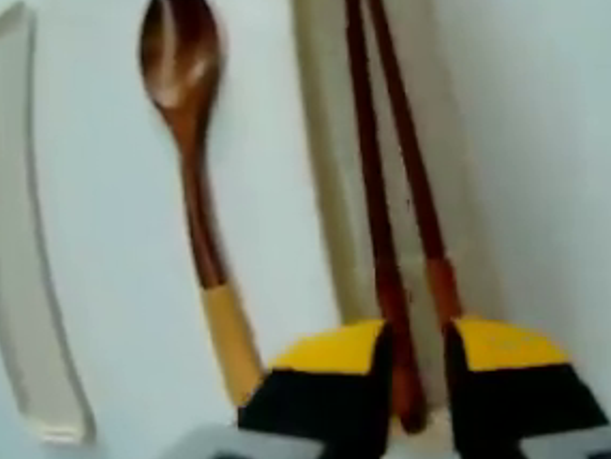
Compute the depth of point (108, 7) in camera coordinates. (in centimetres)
It's about 19.8 centimetres away.

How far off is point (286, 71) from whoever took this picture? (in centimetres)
Somewhere near 17.1 centimetres.

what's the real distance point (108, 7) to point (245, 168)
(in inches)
4.8 inches

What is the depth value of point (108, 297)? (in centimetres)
Its depth is about 18.7 centimetres.

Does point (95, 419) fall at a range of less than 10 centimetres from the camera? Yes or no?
no

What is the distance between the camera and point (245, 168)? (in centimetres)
17.3 centimetres or so.

